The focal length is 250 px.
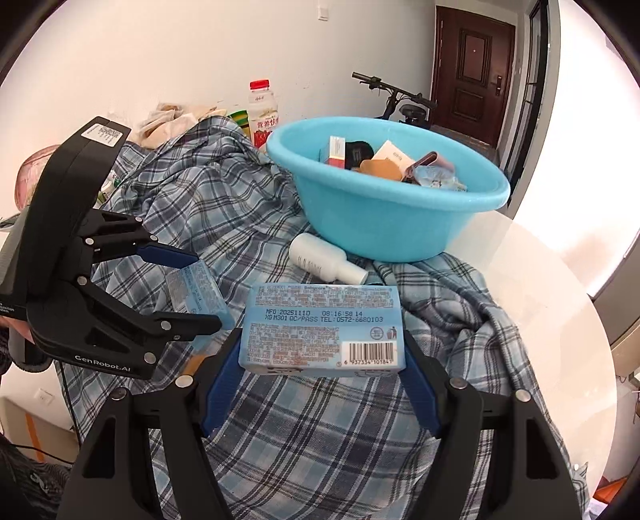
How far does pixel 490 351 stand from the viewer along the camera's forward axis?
0.596 ft

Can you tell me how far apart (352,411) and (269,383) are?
0.256 feet

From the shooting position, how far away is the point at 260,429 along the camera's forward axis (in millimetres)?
172

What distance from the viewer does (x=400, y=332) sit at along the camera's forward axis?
0.101 meters

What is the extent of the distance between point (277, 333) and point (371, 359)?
4.2cm

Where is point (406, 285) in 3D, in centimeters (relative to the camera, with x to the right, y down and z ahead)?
(8.8, 1.8, 23.6)

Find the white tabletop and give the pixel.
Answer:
[540,280]

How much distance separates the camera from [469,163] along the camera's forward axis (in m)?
0.289

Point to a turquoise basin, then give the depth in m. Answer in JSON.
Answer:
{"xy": [380, 228], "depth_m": 0.223}

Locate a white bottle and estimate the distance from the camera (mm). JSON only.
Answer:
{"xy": [324, 256], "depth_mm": 257}

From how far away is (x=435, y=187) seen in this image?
282 millimetres

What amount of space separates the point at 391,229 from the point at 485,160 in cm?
21.0

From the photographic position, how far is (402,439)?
0.158 m

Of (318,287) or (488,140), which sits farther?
(488,140)

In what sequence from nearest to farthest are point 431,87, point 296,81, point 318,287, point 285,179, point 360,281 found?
point 318,287 → point 360,281 → point 285,179 → point 296,81 → point 431,87

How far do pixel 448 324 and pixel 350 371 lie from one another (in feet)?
0.525

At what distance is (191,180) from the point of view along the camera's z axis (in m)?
0.336

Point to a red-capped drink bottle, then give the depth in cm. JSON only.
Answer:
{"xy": [262, 112], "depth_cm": 41.0}

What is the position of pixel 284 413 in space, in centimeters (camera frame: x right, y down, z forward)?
(-2.9, 12.4, 18.2)

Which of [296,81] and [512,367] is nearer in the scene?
[512,367]

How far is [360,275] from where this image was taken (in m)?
0.252
